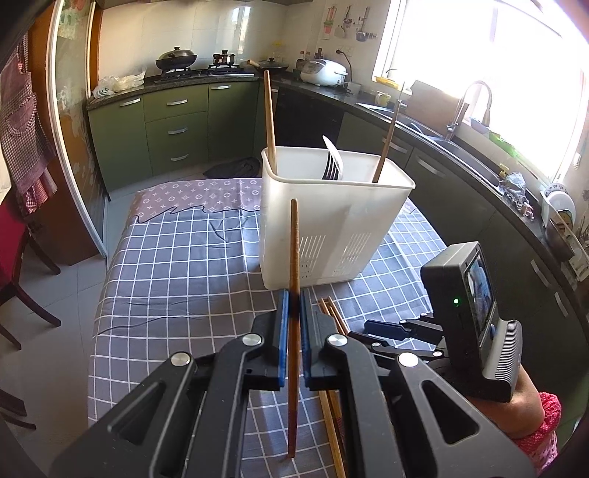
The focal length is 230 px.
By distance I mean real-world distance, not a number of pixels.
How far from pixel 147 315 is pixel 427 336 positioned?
0.310 metres

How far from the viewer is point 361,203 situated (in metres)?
0.192

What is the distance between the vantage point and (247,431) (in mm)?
155

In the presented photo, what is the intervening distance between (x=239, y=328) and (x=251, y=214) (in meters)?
0.192

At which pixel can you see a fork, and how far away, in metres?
(331, 166), 0.213 metres

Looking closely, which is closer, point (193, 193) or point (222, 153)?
point (193, 193)

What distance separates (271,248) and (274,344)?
0.141 metres

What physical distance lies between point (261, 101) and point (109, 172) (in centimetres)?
126.5

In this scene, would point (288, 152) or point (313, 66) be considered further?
point (313, 66)

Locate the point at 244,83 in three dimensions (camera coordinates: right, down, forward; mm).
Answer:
(-353, -1165, 1357)

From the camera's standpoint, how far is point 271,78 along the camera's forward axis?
1.325 meters

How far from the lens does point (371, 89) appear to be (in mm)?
1298

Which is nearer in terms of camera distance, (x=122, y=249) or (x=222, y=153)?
(x=122, y=249)

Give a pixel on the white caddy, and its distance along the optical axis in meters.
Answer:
(331, 228), 0.209 meters

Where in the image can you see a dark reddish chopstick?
(293, 257)

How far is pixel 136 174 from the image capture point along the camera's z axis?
1359mm

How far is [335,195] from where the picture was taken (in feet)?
0.583

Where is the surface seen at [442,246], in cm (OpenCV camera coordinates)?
(30.9, 1.3, 39.3)

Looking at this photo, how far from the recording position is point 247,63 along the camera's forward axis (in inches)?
57.55

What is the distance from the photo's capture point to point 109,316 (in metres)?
0.200
